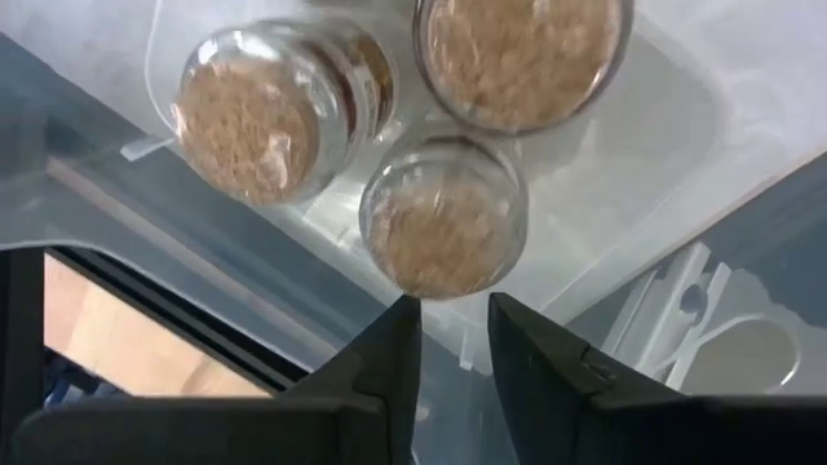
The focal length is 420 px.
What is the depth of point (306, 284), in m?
0.18
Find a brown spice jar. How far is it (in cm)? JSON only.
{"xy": [246, 116], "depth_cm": 8.5}
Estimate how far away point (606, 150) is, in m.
0.14
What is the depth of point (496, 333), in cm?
9.6
